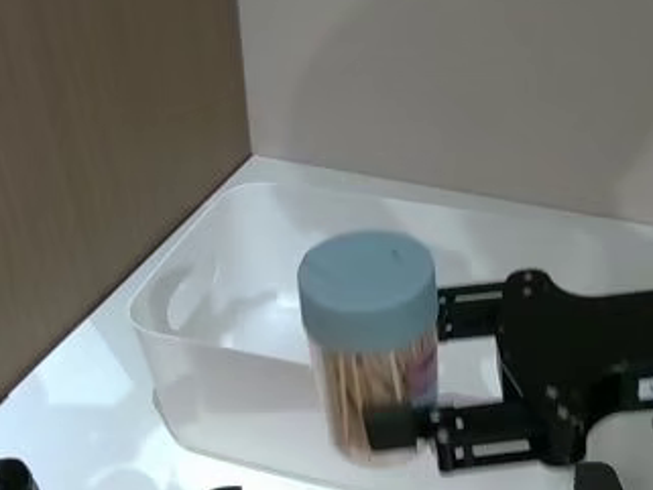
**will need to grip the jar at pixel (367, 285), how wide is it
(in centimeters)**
4.6 centimeters

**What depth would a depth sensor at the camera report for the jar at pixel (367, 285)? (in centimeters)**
28.3 centimeters

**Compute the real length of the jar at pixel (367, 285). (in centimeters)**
8.7 centimeters

